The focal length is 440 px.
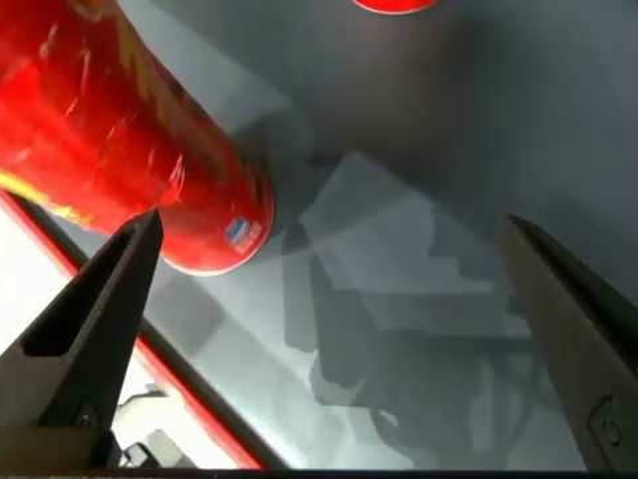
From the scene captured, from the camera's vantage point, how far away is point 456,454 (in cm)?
20.3

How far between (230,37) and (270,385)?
0.21m

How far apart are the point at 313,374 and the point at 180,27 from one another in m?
0.23

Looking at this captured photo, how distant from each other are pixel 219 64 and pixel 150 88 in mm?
159

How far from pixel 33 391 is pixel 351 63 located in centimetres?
24.1

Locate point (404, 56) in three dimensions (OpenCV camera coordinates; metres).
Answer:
(0.049, -0.107, 0.257)

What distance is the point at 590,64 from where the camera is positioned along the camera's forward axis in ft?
0.80

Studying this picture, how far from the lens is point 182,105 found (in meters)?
0.15

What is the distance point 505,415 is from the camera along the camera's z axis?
20.5 cm

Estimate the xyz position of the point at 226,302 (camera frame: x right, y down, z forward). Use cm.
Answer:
(-5.0, 3.4, 23.4)

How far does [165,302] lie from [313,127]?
0.426 ft

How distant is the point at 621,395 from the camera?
78 mm

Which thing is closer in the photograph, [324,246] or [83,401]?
[83,401]

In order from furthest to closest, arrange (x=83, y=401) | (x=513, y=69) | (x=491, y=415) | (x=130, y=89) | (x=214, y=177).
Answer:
(x=513, y=69) > (x=491, y=415) > (x=214, y=177) > (x=130, y=89) > (x=83, y=401)

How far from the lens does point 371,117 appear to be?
252 millimetres

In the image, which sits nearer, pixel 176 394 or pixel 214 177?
pixel 214 177

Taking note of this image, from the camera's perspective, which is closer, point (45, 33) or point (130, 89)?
point (45, 33)

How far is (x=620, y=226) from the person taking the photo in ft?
0.73

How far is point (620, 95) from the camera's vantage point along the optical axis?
23.7 cm

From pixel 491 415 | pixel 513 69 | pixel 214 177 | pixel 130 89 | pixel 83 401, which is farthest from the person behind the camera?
pixel 513 69

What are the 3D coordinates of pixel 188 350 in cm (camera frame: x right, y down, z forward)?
(-7.0, 5.9, 23.0)

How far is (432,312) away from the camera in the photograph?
22.1 cm

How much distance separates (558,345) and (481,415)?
0.13 m
